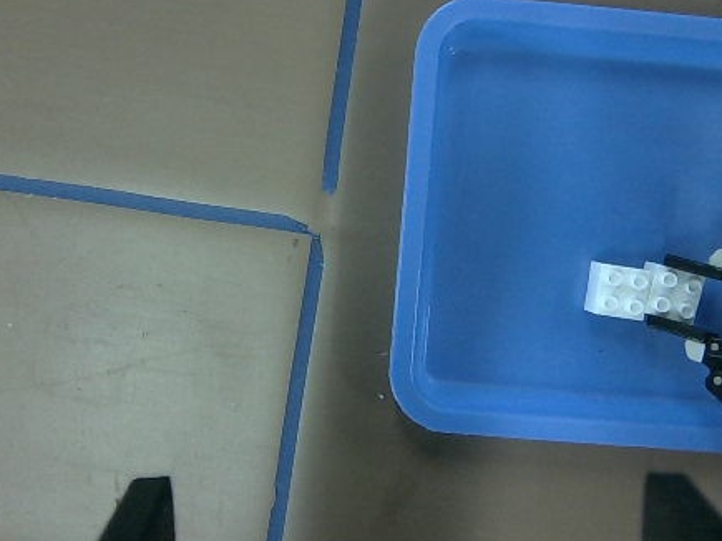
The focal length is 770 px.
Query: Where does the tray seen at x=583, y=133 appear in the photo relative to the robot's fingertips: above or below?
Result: above
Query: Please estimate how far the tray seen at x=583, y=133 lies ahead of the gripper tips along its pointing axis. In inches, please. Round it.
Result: 14
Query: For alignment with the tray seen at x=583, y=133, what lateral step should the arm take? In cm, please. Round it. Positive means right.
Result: 13
